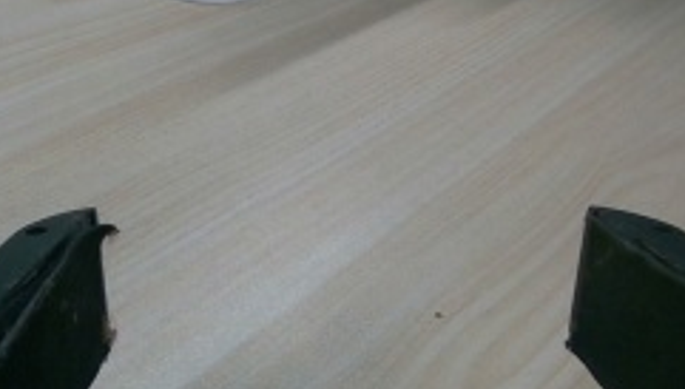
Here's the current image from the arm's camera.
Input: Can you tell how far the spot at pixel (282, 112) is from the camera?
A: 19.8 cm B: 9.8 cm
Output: A
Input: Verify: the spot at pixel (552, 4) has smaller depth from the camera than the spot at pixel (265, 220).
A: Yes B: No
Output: B
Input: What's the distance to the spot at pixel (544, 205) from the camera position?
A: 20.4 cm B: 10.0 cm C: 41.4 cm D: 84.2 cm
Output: A
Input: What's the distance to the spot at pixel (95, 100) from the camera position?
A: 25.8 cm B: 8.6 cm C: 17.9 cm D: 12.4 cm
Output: C
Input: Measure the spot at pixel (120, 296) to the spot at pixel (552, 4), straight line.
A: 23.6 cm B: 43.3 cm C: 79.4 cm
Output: A
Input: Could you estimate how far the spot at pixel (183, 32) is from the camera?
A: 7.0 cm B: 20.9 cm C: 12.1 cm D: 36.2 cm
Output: B
